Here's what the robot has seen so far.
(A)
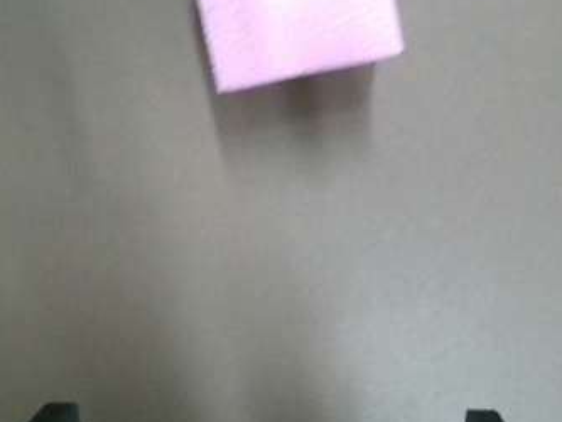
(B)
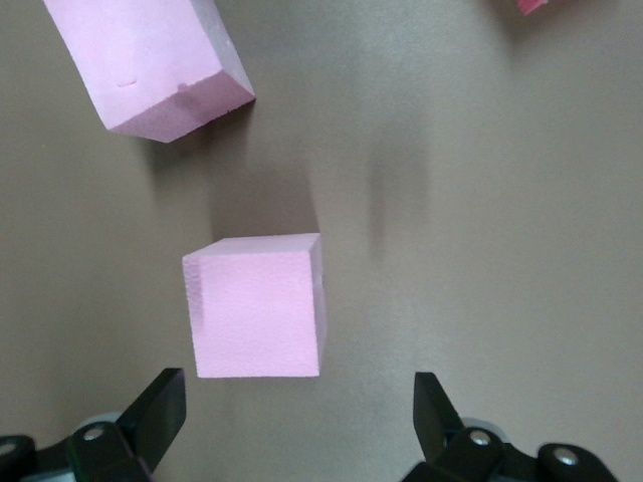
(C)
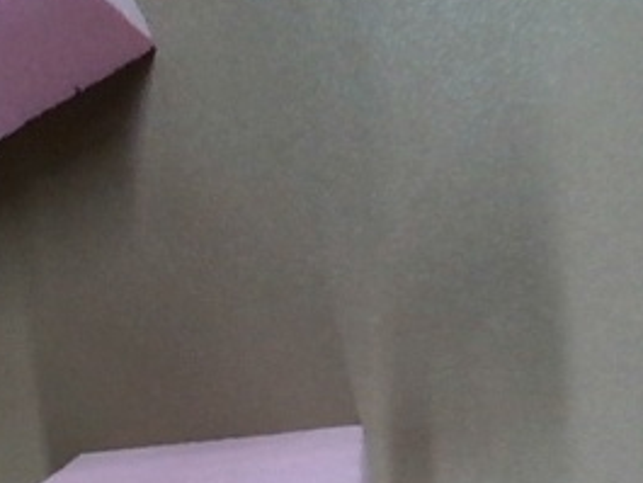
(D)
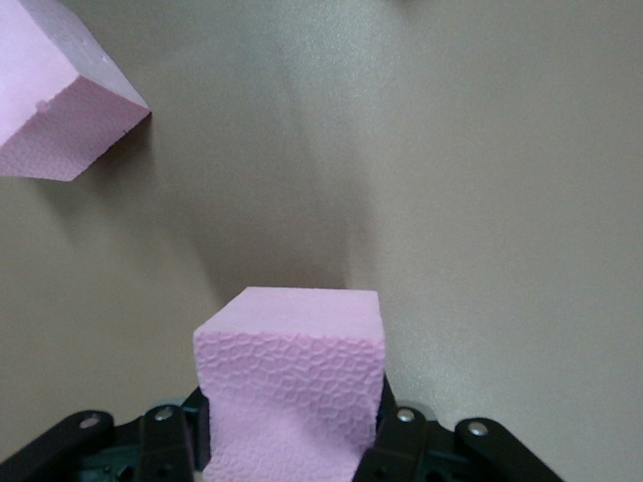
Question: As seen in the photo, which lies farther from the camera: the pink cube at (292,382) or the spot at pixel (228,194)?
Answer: The spot at pixel (228,194), by depth.

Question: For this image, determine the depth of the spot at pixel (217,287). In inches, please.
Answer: Approximately 8.4 in.

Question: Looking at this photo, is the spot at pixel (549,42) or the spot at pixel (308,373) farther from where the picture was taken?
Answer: I'd go with the spot at pixel (549,42).

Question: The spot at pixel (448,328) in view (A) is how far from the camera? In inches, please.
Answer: That's 11.1 in.

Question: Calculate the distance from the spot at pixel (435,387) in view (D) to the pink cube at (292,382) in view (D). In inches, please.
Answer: Around 5.1 in.

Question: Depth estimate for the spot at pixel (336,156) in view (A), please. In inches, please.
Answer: I'd say 10.6 in.

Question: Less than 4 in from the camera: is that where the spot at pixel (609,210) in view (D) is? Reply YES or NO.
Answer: NO

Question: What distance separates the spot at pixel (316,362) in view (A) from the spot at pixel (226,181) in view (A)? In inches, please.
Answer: Roughly 3.5 in in a straight line.

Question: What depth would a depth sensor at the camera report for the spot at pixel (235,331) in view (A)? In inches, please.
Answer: About 11.2 in from the camera.

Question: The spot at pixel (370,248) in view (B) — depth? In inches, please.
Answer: Its depth is about 9.1 in.

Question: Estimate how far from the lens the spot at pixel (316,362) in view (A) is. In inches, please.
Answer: Depth: 11.3 in.

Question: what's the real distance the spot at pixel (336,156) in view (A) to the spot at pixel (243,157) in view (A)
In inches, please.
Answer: Roughly 1.5 in in a straight line.

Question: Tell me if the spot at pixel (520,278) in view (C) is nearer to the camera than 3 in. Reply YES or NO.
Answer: NO

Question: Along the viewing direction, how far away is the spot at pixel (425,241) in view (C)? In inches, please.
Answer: 7.3 in, roughly.

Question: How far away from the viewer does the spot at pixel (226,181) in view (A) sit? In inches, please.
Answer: Approximately 10.7 in.

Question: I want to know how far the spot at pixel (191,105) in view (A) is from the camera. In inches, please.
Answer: The spot at pixel (191,105) in view (A) sits about 10.5 in away.

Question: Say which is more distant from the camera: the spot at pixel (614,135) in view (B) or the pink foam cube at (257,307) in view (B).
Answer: Looks like the spot at pixel (614,135) in view (B).

